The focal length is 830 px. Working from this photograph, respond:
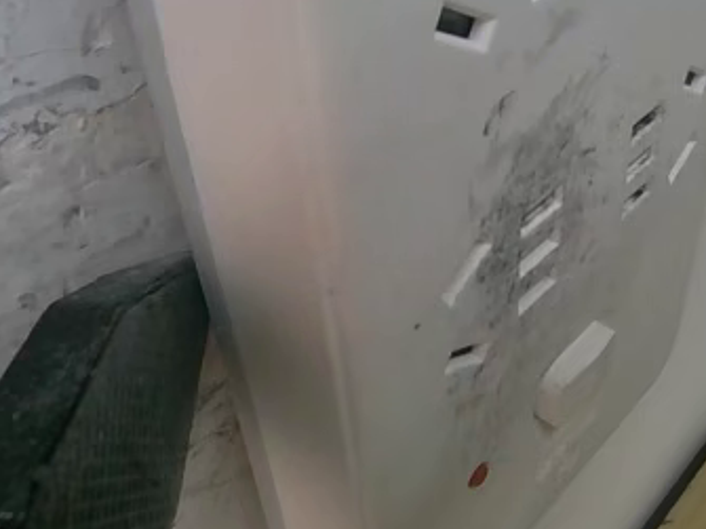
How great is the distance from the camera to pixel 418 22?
0.082m

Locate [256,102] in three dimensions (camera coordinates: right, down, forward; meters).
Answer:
(-0.009, -0.016, 0.082)

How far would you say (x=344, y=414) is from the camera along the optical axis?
0.331 ft

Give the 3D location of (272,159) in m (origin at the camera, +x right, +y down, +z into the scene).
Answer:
(-0.008, -0.011, 0.085)

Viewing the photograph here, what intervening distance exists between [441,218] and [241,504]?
2.75 inches

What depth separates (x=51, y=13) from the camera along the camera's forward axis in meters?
0.091

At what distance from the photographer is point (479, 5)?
8.7 cm

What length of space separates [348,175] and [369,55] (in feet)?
0.040

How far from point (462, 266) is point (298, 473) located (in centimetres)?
3.7

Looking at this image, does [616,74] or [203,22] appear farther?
[616,74]

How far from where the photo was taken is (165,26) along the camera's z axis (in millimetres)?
86

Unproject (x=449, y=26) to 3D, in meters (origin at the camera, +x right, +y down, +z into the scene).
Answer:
(0.010, -0.026, 0.089)

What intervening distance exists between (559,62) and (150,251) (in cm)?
5.8

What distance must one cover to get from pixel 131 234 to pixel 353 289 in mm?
33

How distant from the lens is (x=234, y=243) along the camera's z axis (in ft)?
0.316

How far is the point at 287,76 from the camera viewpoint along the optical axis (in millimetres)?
77

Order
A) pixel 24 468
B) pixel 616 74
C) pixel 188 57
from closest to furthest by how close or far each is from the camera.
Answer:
pixel 24 468, pixel 188 57, pixel 616 74

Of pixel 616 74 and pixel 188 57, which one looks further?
pixel 616 74

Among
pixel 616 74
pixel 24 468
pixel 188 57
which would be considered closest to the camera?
pixel 24 468

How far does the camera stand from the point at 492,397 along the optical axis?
12.5cm

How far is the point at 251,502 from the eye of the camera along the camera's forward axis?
5.71 inches

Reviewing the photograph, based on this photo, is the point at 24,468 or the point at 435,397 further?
the point at 435,397
